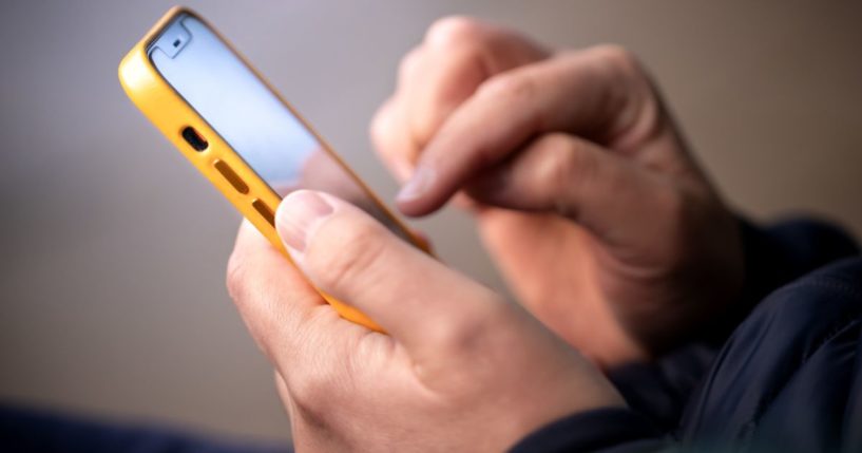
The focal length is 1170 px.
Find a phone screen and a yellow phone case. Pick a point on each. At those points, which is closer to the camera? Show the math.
Phone screen: at (251, 116), depth ≈ 41.9 cm
Yellow phone case: at (221, 152), depth ≈ 37.8 cm
Compare the depths: 37.8 < 41.9
Closer: yellow phone case
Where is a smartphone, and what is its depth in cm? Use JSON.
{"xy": [240, 128], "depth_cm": 40.3}
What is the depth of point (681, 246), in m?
0.490
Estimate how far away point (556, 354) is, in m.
0.351
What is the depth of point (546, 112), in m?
0.479
